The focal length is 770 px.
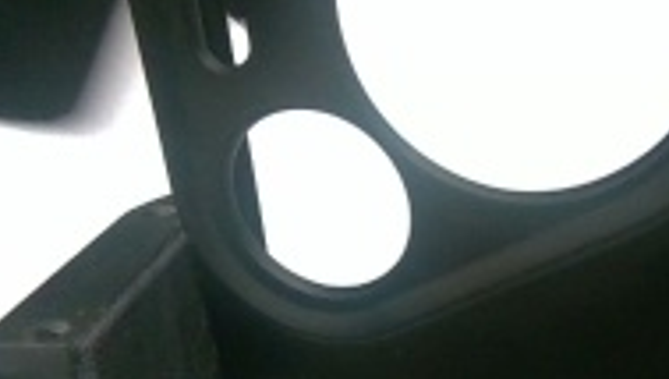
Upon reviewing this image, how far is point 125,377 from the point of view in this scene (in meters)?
0.074

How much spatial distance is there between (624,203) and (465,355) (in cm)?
2.3

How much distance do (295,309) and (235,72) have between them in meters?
0.025

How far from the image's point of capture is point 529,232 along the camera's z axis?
0.235 ft

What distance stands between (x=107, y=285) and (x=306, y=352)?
2.1cm

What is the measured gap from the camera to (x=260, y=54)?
7.4cm

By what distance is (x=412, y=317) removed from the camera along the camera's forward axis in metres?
0.078

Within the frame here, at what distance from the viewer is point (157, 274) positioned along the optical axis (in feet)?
0.261

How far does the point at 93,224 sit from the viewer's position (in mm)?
310

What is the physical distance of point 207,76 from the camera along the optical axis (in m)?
0.076

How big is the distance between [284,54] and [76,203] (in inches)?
10.35

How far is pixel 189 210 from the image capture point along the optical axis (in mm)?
83

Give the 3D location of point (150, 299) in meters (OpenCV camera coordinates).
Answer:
(-0.017, 0.011, 0.078)

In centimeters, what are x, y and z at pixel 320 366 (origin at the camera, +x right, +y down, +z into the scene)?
(-0.1, 1.9, 8.3)

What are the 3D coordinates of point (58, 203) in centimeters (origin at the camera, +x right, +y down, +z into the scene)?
(-10.4, 0.6, 32.2)

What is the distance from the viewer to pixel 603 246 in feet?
0.228
